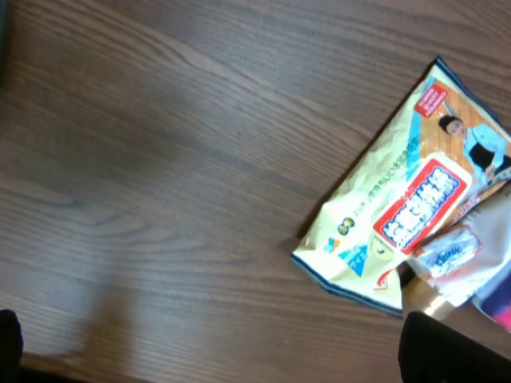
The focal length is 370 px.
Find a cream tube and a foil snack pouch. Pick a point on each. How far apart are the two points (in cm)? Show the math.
Cream tube: at (458, 261), depth ≈ 32.6 cm
Foil snack pouch: at (444, 157), depth ≈ 32.8 cm
Offset across the image ≈ 9.5 cm
Depth offset = 32.8 − 32.6 = 0.2 cm
Total distance = √(offset across the image² + depth offset²) = √(9.5² + 0.2²) = 9.5 cm
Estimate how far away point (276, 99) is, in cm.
32.6
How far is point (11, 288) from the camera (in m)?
0.36
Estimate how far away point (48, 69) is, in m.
0.30
